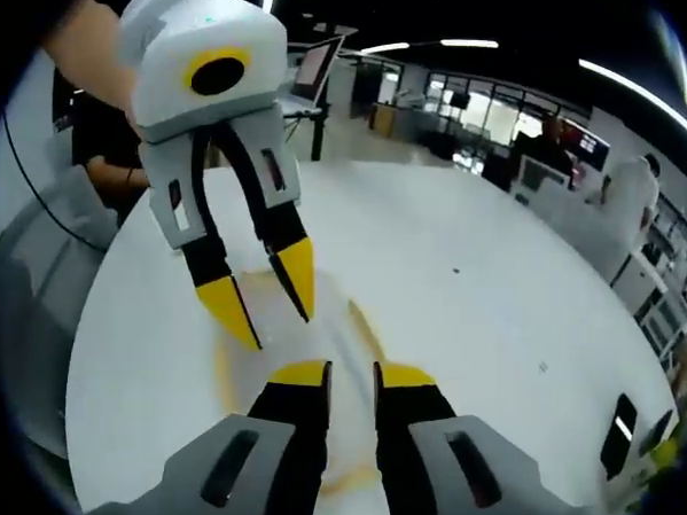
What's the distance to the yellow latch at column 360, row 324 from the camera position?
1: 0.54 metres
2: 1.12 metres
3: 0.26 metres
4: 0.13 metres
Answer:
3
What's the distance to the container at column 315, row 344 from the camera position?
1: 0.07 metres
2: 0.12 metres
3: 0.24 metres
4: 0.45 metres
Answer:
3
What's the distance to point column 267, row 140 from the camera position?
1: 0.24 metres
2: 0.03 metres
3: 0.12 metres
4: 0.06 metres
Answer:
3
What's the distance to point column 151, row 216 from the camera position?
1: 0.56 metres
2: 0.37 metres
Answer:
2
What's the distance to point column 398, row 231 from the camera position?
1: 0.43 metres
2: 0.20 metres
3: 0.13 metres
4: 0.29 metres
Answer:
1
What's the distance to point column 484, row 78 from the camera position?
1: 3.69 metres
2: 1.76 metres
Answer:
1
